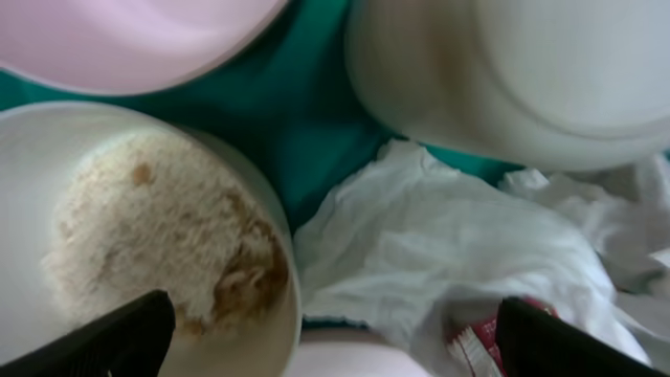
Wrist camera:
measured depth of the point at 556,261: 10.7 centimetres
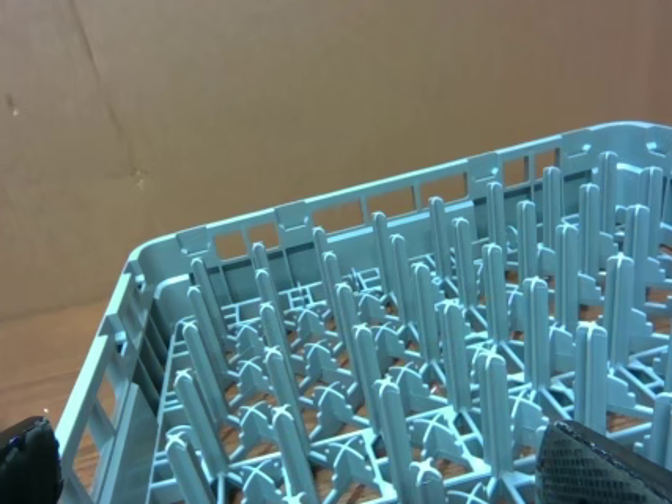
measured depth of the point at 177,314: 47.9 centimetres
